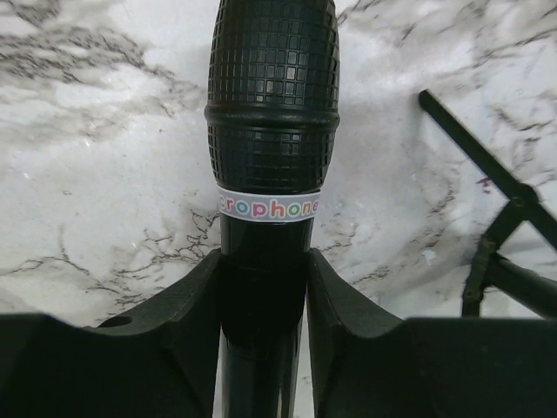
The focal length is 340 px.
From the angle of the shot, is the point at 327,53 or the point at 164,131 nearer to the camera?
the point at 327,53

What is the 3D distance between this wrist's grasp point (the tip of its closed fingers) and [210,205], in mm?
39

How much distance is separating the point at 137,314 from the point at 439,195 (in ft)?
0.50

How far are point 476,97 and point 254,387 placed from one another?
0.17 m

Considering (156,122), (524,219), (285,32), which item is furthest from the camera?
(156,122)

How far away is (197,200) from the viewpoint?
0.16 m

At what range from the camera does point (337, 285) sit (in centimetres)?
10.0

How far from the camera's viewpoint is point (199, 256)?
171 millimetres

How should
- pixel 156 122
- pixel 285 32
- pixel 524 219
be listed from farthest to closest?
pixel 156 122 > pixel 524 219 > pixel 285 32

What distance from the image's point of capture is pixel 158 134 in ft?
0.51

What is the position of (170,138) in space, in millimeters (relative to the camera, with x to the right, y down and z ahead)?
(-51, -35, 157)

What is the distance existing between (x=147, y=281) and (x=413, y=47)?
171 millimetres

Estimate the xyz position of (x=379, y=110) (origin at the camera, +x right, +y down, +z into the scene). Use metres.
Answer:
(0.046, -0.049, 0.162)

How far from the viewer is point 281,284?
11.4 cm

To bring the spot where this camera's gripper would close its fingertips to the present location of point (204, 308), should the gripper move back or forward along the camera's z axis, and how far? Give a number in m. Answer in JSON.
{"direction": "back", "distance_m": 0.050}

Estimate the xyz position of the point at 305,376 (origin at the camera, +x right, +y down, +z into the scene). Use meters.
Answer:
(0.013, 0.093, 0.194)

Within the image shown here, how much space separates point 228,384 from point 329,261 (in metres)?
0.08

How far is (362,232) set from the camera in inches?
6.91

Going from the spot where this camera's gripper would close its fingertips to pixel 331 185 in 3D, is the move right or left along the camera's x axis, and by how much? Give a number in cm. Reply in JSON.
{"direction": "right", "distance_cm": 3.1}

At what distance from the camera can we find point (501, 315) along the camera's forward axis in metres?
0.20

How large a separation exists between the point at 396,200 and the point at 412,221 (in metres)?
0.01

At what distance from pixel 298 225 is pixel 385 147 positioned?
0.08m

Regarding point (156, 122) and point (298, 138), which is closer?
point (298, 138)

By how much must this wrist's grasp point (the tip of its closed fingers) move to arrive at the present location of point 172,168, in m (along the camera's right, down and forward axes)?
(-0.044, -0.040, 0.011)

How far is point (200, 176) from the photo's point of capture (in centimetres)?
16.2

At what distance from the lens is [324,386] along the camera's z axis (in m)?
0.08

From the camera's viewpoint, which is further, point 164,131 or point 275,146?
point 164,131
